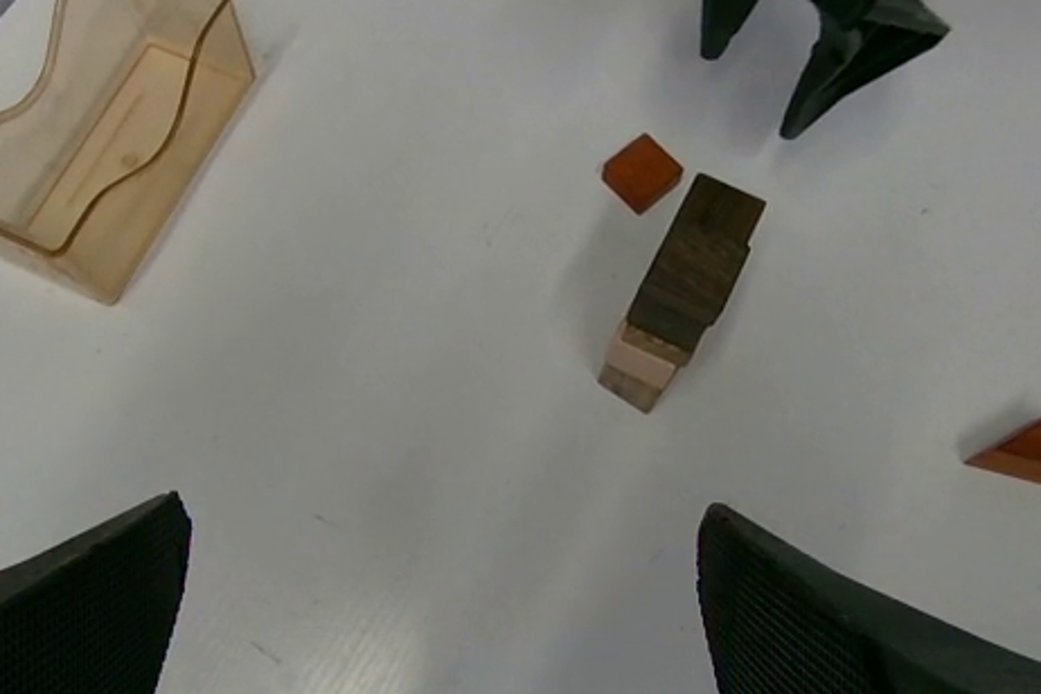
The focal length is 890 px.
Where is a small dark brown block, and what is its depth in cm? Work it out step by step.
Pixel: (638, 172)
Endpoints: (619, 196), (664, 151)
Size in the image = sqrt((664 - 619)^2 + (196 - 151)^2) = 64 px
Actual size ≈ 3.3 cm
Distance = focal length * actual size / size in the image = 890 * 3.3 / 64 = 45.9 cm
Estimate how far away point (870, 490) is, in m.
0.417
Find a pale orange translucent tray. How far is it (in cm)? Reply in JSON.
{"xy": [66, 183], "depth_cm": 46.5}
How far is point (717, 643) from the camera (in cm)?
13.5
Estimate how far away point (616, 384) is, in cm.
41.8
